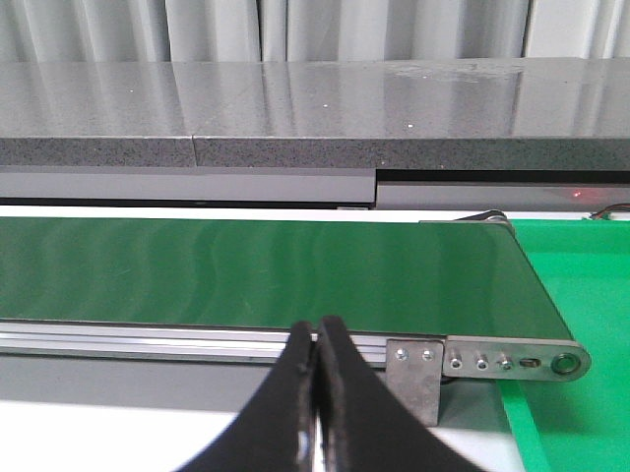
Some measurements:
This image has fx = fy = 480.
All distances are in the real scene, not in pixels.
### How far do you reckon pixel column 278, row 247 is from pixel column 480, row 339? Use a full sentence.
The real-world distance between pixel column 278, row 247 and pixel column 480, row 339 is approximately 0.173 m.

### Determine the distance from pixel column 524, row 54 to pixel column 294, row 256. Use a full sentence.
Pixel column 294, row 256 lies at a distance from pixel column 524, row 54 of about 1.004 m.

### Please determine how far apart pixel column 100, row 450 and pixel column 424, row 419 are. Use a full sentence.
distance from pixel column 100, row 450 to pixel column 424, row 419 is roughly 0.209 m

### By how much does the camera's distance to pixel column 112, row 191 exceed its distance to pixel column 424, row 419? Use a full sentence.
Compared with pixel column 424, row 419, pixel column 112, row 191 is farther from the lens by 0.330 m.

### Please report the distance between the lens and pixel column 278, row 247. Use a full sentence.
The range from the camera to pixel column 278, row 247 is 0.394 m.

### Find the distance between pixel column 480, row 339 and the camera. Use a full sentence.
Measured from the camera, pixel column 480, row 339 is 0.287 m away.

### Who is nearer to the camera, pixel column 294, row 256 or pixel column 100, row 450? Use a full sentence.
For pixel column 294, row 256 versus pixel column 100, row 450, closer to the camera is pixel column 100, row 450.

